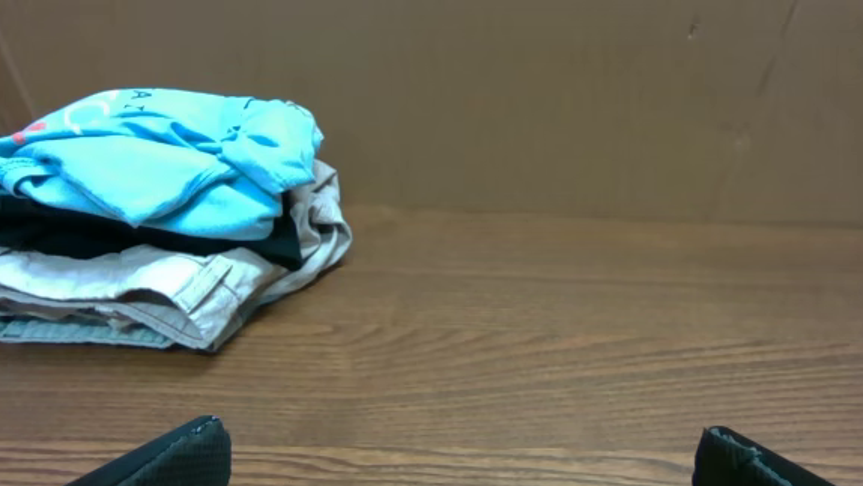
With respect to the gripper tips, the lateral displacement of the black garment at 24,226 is 29.1 centimeters to the left.
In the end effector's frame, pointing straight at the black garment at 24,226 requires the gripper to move down.
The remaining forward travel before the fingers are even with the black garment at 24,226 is 22.7 centimeters.
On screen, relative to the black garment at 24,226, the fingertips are lower.
